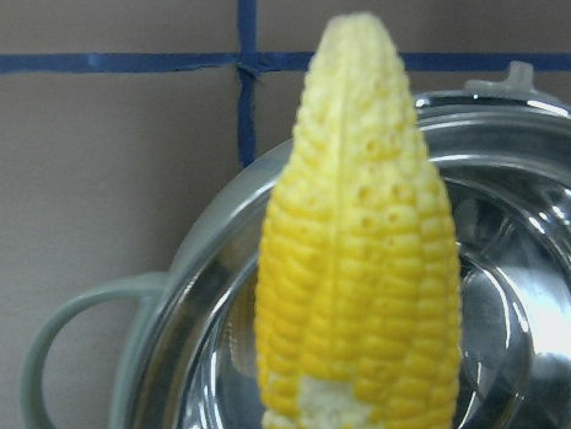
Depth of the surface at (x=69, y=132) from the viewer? 27.7 centimeters
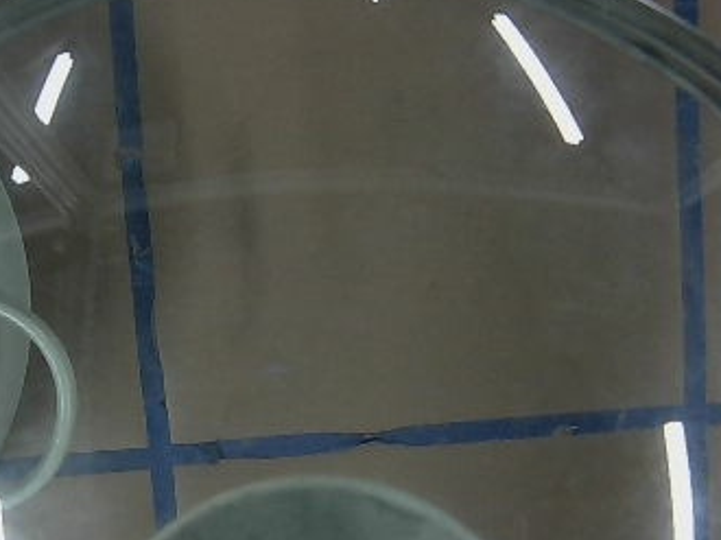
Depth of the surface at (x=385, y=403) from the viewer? 44.1 centimeters
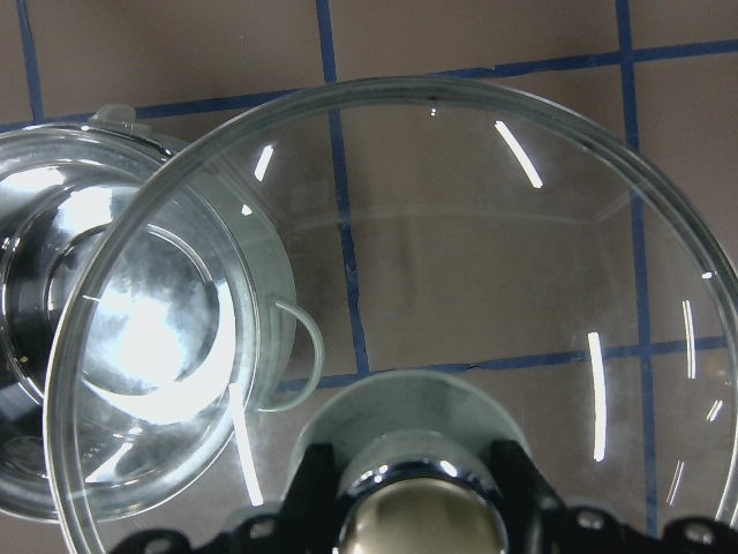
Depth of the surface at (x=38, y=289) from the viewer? 40.8 centimeters
